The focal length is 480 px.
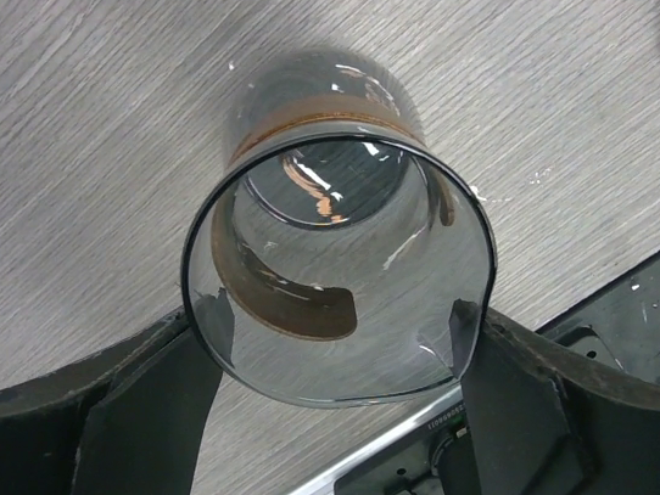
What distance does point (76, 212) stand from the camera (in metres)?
0.232

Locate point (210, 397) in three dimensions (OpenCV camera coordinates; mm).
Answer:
(-34, 42, 136)

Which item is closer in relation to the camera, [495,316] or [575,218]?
[495,316]

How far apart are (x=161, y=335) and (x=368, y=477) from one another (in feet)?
0.845

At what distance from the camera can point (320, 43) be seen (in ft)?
0.668

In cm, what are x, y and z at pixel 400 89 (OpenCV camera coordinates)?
(3.2, -7.1, 21.3)

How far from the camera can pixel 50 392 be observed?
7.7 centimetres

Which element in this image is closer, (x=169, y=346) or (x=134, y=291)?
(x=169, y=346)

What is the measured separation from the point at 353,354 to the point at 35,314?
200 mm

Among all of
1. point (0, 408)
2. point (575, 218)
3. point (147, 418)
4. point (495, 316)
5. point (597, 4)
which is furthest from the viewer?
point (575, 218)

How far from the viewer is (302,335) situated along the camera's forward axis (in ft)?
0.452

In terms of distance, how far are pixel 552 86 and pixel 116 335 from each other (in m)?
0.254

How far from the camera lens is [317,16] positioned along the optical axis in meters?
0.199

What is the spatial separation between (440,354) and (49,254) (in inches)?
8.02

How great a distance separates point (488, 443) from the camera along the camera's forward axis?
112mm

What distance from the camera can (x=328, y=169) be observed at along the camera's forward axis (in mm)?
205

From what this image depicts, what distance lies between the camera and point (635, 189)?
23.8 cm

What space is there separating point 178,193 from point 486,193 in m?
0.150

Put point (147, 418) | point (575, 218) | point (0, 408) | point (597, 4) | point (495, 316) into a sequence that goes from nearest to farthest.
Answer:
point (0, 408) → point (147, 418) → point (495, 316) → point (597, 4) → point (575, 218)

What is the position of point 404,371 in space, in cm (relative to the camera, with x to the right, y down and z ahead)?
(2.1, 3.4, 13.1)

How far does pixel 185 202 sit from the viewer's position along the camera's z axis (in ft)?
0.761

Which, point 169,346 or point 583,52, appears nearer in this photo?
point 169,346

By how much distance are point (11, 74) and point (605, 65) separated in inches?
10.22
